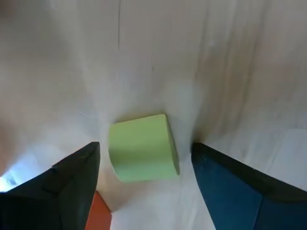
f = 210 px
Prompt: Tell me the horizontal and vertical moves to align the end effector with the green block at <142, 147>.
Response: 0.5cm left / 1.2cm up.

